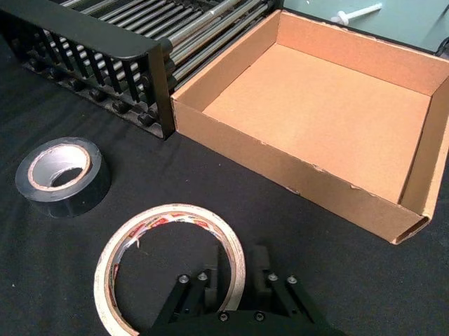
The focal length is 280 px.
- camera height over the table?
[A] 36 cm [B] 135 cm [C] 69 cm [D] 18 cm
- D
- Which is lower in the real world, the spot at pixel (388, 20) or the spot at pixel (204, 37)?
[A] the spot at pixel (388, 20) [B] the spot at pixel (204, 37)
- A
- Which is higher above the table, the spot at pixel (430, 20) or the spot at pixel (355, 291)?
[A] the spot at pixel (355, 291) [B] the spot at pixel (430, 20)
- B
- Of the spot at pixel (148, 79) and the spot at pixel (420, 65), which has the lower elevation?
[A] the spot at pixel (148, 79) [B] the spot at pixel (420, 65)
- B
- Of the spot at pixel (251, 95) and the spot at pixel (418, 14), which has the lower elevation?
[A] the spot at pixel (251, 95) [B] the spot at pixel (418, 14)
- A
